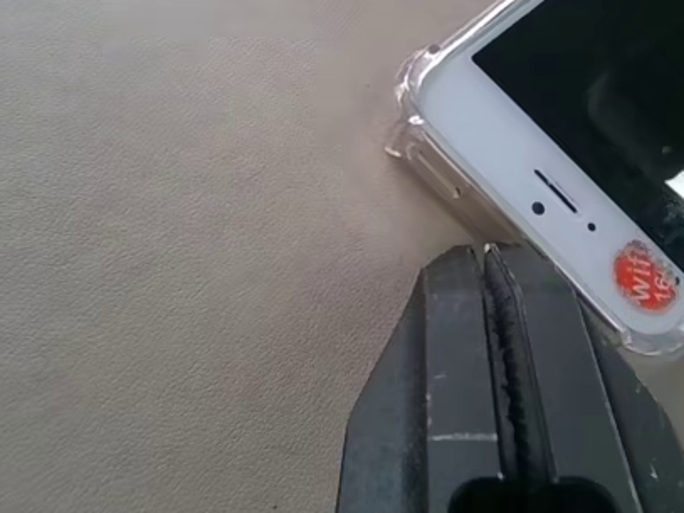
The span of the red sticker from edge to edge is 1.2 cm.
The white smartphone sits 11.9 cm from the camera.
